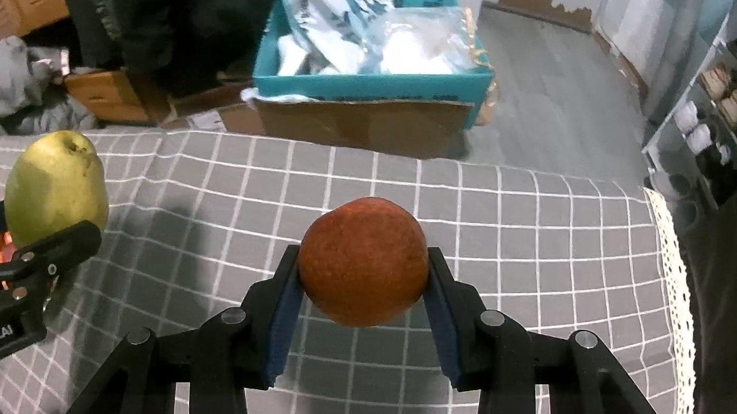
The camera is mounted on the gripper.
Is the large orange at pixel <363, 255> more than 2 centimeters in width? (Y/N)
Y

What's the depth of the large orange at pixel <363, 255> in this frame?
approx. 9 centimeters

